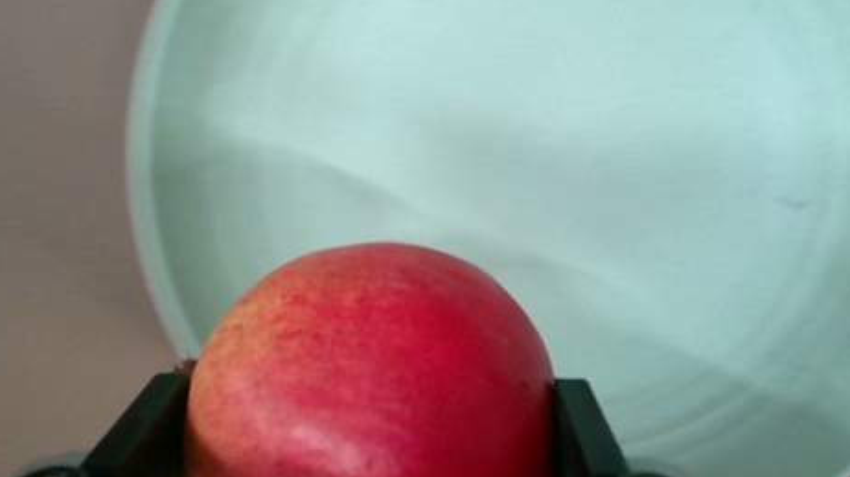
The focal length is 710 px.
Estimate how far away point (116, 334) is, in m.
0.23
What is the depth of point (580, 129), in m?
0.20
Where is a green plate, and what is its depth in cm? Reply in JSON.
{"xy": [580, 10], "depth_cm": 20.0}
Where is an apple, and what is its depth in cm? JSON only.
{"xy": [372, 430], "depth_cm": 12.2}
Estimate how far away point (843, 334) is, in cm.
20.1
